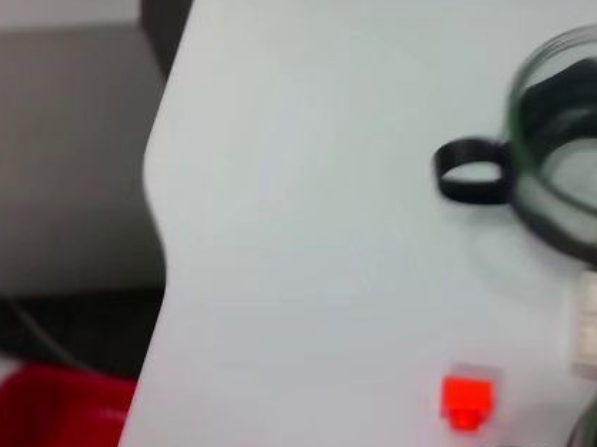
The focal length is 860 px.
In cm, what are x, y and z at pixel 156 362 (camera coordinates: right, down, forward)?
(-4.8, 4.7, 30.1)

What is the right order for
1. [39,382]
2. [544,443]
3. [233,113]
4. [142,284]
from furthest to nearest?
1. [142,284]
2. [39,382]
3. [233,113]
4. [544,443]

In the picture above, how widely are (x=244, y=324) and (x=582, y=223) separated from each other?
11.9cm

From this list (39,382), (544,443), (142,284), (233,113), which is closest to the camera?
(544,443)

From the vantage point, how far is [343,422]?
286 mm

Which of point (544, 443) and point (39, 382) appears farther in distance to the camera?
point (39, 382)

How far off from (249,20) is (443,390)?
17.4 cm

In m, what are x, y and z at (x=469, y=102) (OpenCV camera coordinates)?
(0.066, -0.047, 0.331)

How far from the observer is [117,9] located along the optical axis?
0.613 meters

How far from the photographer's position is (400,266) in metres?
0.306

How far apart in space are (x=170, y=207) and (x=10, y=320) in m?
0.811

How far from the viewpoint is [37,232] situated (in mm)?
900

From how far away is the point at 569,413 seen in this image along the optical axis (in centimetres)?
27.8

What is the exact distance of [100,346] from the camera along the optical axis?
104.7cm

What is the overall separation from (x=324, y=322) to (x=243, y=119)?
0.090 metres

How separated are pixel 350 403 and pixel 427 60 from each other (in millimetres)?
140

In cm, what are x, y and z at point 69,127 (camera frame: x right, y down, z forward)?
(-18.8, -7.9, 72.6)

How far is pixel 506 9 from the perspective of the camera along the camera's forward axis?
0.348m

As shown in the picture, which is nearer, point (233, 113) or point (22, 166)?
point (233, 113)

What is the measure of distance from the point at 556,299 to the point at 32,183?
616 mm

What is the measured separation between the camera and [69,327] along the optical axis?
106.1 centimetres

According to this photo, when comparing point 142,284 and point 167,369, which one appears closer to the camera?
point 167,369

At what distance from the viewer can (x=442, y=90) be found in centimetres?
33.5
